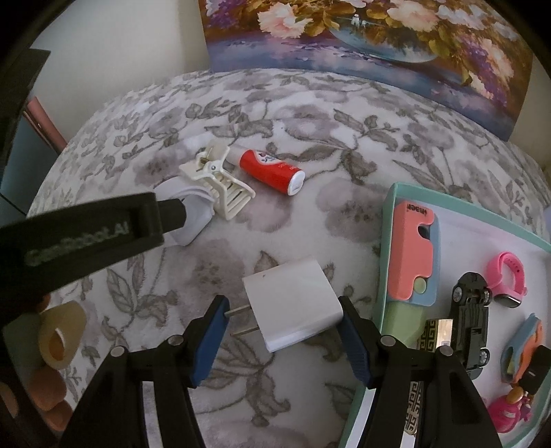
Estimate, in the real 3D scene, the distance from the spot at 297,255 to the spot at 320,344. Give it in mm. Answer in JSON.
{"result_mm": 62}
Determine whether the spot at 390,260 or the spot at 297,255 is closer to the camera. Answer in JSON.
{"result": "spot at 390,260"}
How far off is the spot at 329,224 from whoever took this picture in mm? Answer in JSON.
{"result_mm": 153}
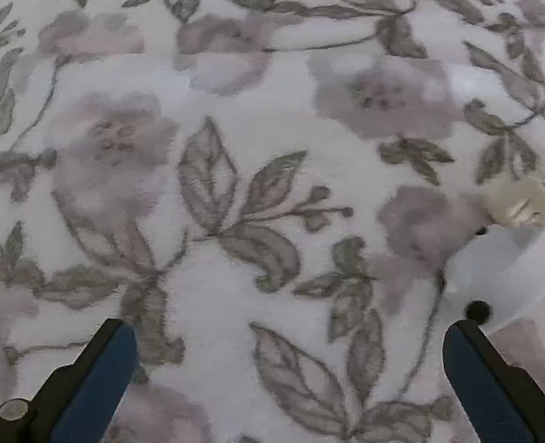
Estimate, in the real 3D scene, the distance from the spot at 457,349 to the spot at 94,415. Give it in mm. Answer in JSON.
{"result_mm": 94}
Determine whether the spot at 461,120 or the spot at 457,349 is closer to the camera. Answer in JSON.
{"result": "spot at 457,349"}
How far off is the spot at 94,415 from whoever took this picture in mm? Answer in JSON.
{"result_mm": 82}
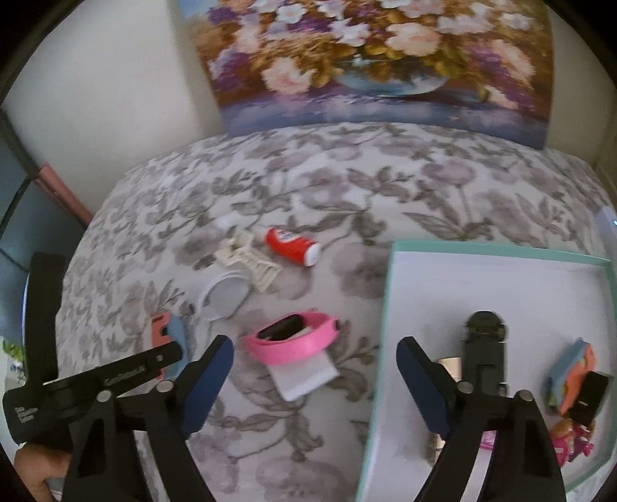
Estimate, in the real 3D scene, the distance from the spot at 331,414 to the spot at 159,288. Give it in mm. Answer in JSON.
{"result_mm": 251}
Determine whether the spot at 159,288 or the spot at 482,416 is closer to the camera. Answer in JSON.
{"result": "spot at 482,416"}
How far off is the spot at 198,193 from whoever took this picture in mm? Answer in JSON.
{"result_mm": 333}
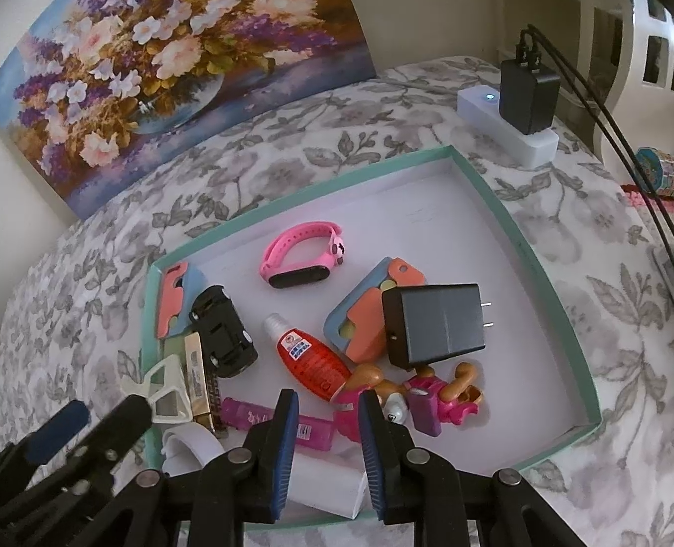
Estimate, in the real 3D scene, the distance from the spot at 232,224 to the spot at 372,337. Give it in mm. Answer in JSON.
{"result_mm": 158}
Determine whether the spot at 232,224 or the spot at 372,337 is closer to the camera. Answer in JSON.
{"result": "spot at 372,337"}
How far off is the spot at 309,193 from whoever took this picture in mm? Answer in JSON.
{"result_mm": 247}
